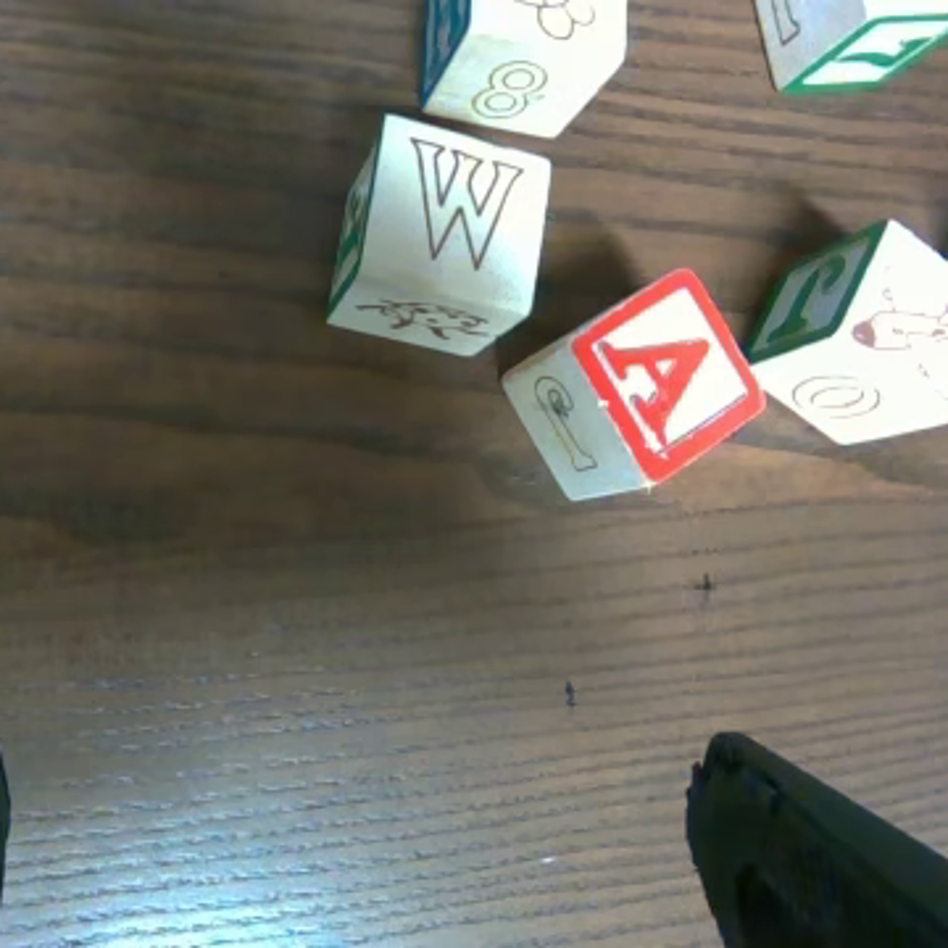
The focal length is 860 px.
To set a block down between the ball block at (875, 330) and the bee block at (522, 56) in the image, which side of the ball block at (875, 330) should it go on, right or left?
Left.
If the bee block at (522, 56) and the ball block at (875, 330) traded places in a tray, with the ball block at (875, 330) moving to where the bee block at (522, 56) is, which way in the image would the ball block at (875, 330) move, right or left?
Left.
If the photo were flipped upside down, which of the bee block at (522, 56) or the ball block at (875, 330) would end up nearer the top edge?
The ball block.
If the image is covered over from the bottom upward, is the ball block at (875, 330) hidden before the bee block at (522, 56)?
Yes.
